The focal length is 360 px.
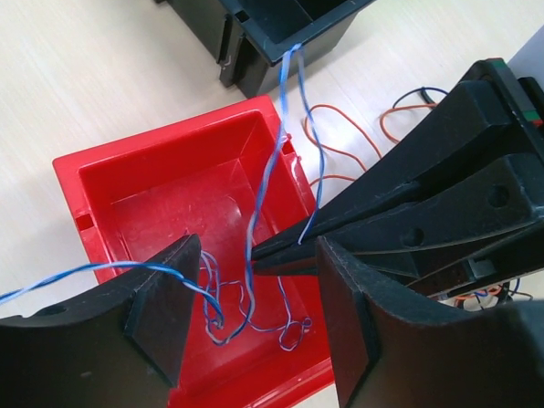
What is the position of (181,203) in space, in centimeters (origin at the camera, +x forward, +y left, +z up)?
(25.5, 6.5, 0.1)

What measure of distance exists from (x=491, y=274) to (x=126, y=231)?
0.698ft

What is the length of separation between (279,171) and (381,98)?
0.165 m

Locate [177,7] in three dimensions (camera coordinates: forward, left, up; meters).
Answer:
(0.279, 0.075, 0.155)

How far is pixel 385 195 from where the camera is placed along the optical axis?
0.141 m

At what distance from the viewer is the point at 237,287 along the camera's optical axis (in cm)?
25.3

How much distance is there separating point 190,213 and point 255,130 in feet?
0.261

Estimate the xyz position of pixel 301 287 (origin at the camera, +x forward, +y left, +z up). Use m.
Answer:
(0.259, -0.021, -0.061)

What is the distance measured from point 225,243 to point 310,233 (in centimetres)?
11.2

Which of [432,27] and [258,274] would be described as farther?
[432,27]

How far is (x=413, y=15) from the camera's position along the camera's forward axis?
35.1 cm

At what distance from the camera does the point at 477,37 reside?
0.366m

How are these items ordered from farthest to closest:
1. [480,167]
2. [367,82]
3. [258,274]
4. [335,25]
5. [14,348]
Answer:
[367,82]
[335,25]
[258,274]
[480,167]
[14,348]

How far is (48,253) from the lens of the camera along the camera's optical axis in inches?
9.05

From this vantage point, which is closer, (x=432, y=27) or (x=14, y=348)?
(x=14, y=348)

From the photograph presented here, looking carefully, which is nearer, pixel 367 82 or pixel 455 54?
pixel 367 82

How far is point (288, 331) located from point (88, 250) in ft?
0.493

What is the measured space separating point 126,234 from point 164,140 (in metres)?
0.088

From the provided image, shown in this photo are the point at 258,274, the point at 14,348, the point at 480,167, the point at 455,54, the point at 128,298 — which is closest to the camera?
the point at 14,348

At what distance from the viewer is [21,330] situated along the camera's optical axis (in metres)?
0.045

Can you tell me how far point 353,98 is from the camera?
31.3cm

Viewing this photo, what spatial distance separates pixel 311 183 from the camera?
0.277m

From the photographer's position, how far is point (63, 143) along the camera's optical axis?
24.6 centimetres
